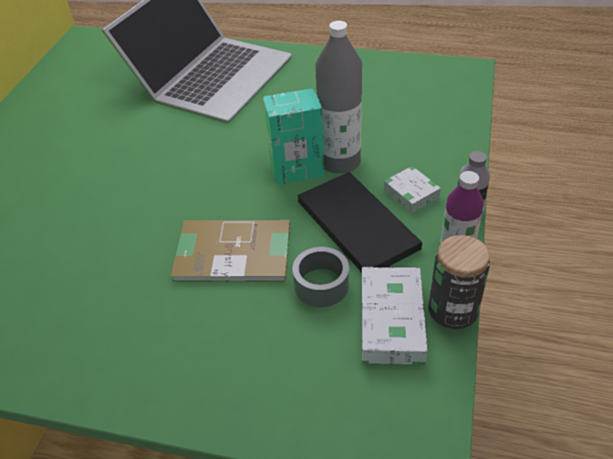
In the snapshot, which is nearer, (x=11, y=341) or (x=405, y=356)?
(x=405, y=356)

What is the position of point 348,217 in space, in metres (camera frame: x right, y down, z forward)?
(0.078, -0.023, 1.227)

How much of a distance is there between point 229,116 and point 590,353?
1.404 meters

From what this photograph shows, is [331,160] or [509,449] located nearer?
[331,160]

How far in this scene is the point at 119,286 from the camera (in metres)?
1.163

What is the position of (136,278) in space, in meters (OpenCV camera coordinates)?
(-0.307, 0.088, 1.175)

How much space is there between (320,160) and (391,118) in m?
0.254

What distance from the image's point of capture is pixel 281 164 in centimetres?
129.6

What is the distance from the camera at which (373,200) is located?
4.117 ft

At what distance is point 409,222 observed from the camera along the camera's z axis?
4.066 ft

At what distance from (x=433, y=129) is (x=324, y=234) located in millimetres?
396

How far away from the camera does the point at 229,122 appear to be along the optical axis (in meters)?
1.484

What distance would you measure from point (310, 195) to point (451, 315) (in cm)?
38.6

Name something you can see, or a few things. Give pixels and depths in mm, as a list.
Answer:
- bottle (340, 100): 1218 mm
- book (232, 250): 1189 mm
- box (295, 136): 1253 mm

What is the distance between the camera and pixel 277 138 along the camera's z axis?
1.249 m

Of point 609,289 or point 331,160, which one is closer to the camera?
point 331,160

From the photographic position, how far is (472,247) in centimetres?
99.2

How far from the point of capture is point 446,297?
3.315 feet
